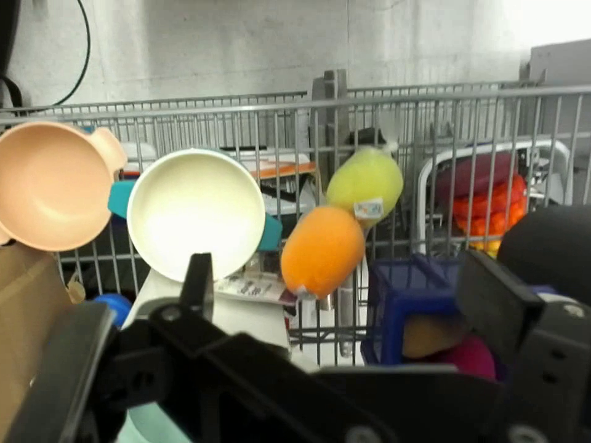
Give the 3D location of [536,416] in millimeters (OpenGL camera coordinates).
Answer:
(39, -32, -77)

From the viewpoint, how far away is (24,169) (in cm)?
41.4

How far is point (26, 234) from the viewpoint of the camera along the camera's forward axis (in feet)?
1.344

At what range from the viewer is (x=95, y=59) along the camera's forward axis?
42.04 inches

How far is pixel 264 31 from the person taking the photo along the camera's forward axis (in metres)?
1.084

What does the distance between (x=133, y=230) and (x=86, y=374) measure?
0.327m

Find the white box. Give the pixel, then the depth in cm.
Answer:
(251, 319), 39.0 cm

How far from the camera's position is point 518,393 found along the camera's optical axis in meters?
0.083

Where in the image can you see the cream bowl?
[195,213]

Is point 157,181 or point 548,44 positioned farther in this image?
point 548,44

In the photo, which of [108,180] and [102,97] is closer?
[108,180]

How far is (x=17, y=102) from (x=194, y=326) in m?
1.188

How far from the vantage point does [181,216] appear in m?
0.431

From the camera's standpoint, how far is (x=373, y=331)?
17.02 inches

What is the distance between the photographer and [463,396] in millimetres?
93

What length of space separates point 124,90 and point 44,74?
202 mm

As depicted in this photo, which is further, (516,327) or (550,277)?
(550,277)

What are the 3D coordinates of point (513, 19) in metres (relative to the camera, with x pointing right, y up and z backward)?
(0.527, 0.491, -1.149)

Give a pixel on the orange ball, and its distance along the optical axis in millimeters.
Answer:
(322, 251), 368 millimeters

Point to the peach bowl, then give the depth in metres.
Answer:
(45,184), 0.428 metres
